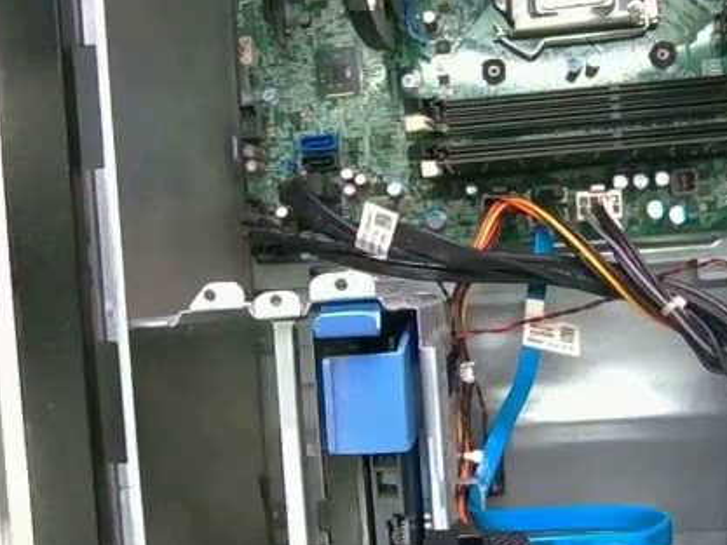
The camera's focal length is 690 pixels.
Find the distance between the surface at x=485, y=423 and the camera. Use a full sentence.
The surface at x=485, y=423 has a depth from the camera of 31.0 centimeters.
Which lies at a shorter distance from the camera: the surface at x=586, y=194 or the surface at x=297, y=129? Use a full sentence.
Between the surface at x=297, y=129 and the surface at x=586, y=194, the nearer to the camera turns out to be the surface at x=586, y=194.
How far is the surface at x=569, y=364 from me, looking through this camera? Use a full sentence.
The distance between the lens and the surface at x=569, y=364 is 32.3 centimeters.
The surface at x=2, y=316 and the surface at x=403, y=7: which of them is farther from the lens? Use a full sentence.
Between the surface at x=403, y=7 and the surface at x=2, y=316, the one that lies farther from the camera is the surface at x=2, y=316.
